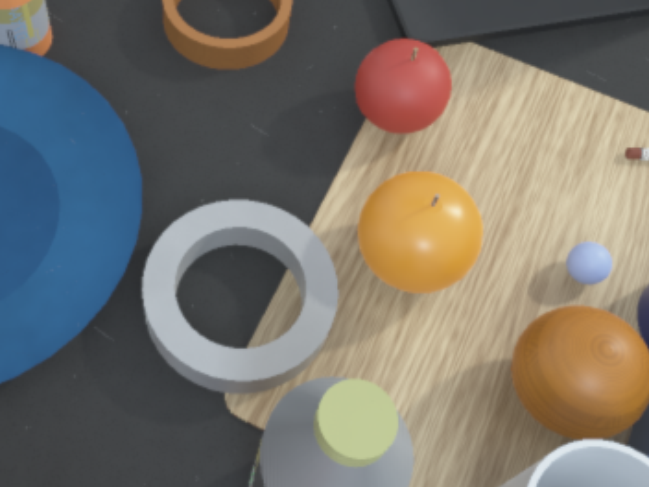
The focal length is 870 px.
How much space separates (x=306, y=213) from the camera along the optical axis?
0.559 m

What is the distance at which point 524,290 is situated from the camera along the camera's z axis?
554 mm

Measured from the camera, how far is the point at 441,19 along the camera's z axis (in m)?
0.628

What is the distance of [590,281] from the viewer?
0.546 metres
